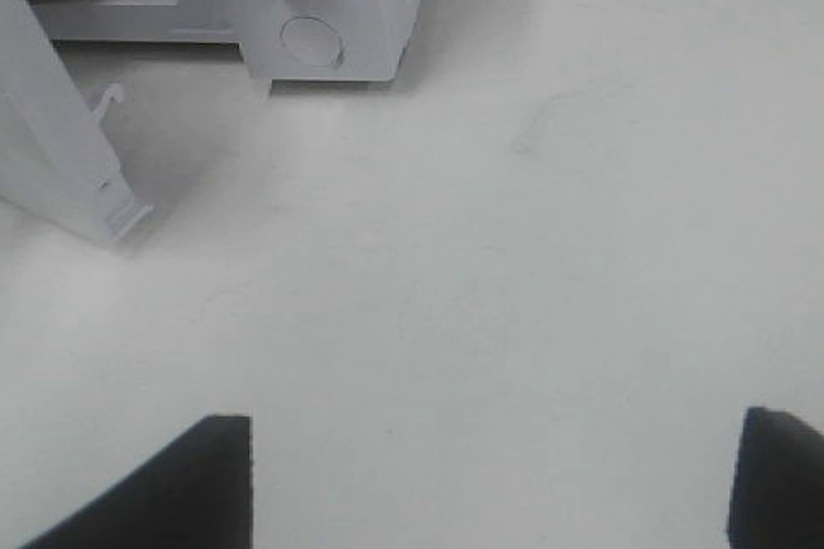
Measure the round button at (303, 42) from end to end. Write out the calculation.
True size ≈ 3.5 cm
Edges: (282, 42), (341, 42)
Size in the image = 341 − 282 = 59 px
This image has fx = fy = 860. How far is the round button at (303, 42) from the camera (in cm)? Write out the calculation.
Depth = focal length × true size / size in the image = 860 × 3.5 / 59 = 51.0 cm
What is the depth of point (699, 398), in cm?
39.1
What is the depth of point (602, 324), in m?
0.42
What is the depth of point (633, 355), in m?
0.41
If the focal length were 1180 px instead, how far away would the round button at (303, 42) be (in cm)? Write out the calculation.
Depth = focal length × true size / size in the image = 1180 × 3.5 / 59 = 70.0 cm
